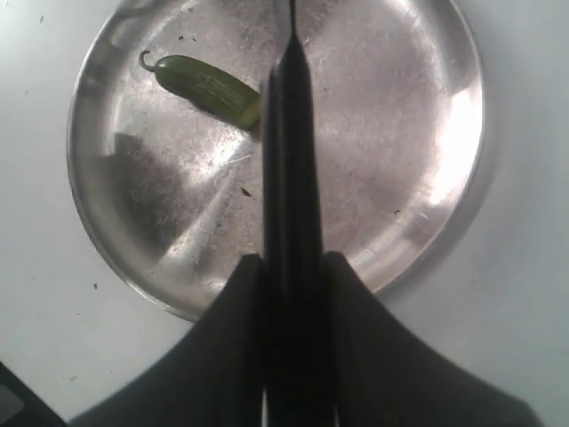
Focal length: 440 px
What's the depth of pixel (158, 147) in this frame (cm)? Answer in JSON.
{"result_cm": 29.1}
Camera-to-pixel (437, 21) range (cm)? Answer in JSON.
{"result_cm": 27.0}
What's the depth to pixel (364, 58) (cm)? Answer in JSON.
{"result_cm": 27.6}
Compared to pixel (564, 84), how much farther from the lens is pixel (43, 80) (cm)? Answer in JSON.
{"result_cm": 8.0}
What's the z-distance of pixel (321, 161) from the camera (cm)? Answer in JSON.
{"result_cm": 26.6}
